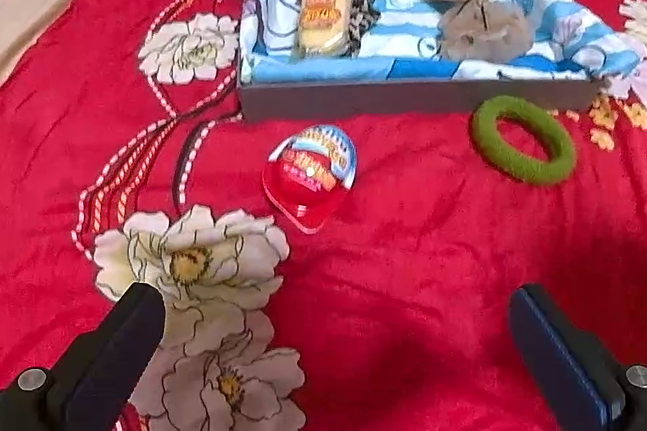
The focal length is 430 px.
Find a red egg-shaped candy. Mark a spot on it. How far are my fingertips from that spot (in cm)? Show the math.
Where the fingertips would meet: pixel (339, 276), depth ≈ 13.1 cm
Red egg-shaped candy: pixel (311, 174), depth ≈ 25.3 cm
Forward = object depth − fingertip depth = 25.3 − 13.1 = 12.2 cm
Right of the fingertips ≈ -1.7 cm
Down from the fingertips ≈ -3.0 cm
Distance = √(forward² + right² + down²) = √(12.2² + (-1.7)² + (-3.0)²) = 12.7 cm
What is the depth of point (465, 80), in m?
0.300
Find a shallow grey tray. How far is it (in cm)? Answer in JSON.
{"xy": [415, 98], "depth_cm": 30.8}
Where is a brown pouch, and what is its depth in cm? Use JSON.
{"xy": [484, 29], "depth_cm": 33.9}
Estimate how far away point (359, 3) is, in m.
0.353
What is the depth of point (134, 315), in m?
0.087
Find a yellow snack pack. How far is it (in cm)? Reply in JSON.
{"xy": [326, 12], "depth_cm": 32.5}
